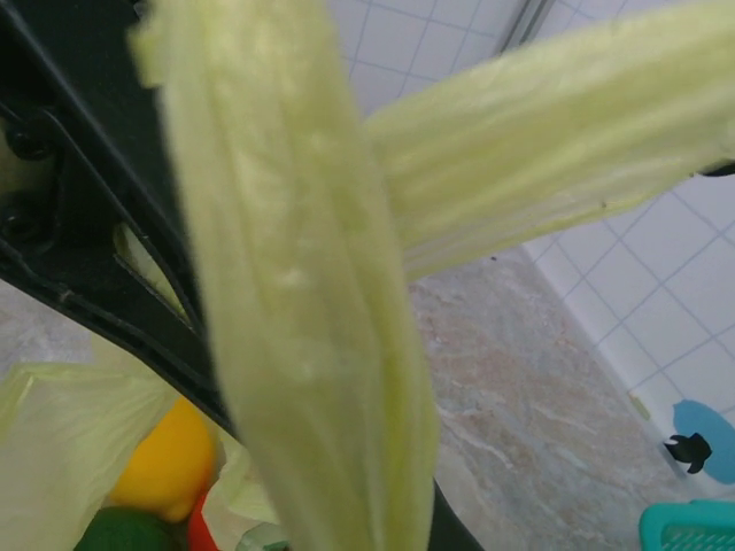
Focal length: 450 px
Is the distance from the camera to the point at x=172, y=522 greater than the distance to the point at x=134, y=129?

Yes

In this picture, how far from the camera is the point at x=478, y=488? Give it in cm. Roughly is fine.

38 cm

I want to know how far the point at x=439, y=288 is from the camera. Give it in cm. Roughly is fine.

55 cm

